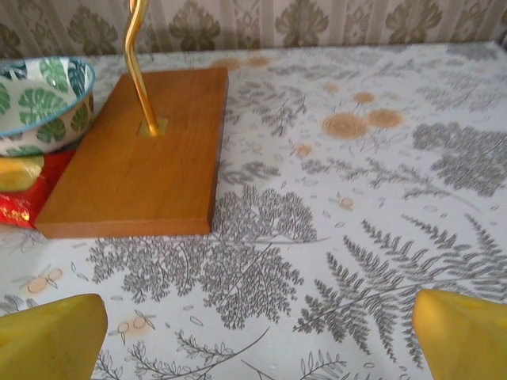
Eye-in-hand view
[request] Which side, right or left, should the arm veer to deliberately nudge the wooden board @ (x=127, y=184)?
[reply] left
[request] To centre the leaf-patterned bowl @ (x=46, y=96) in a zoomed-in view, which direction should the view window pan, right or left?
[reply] left
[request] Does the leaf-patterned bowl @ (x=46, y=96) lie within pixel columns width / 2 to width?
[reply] no
